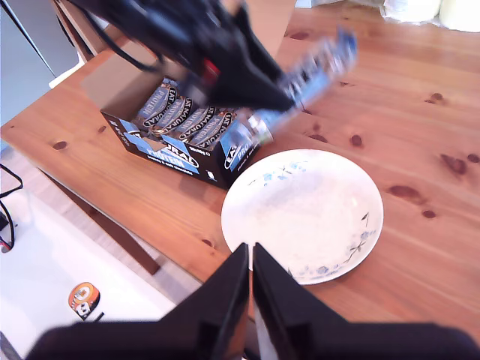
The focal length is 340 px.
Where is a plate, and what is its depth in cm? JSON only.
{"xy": [300, 218], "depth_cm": 43.9}
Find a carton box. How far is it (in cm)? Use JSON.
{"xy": [176, 124], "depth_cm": 55.8}
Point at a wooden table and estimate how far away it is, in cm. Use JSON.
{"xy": [420, 112], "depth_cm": 51.5}
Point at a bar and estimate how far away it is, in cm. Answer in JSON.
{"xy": [300, 79], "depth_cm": 29.5}
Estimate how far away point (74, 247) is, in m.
0.477
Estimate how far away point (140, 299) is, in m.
0.403
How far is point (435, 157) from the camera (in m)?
0.461
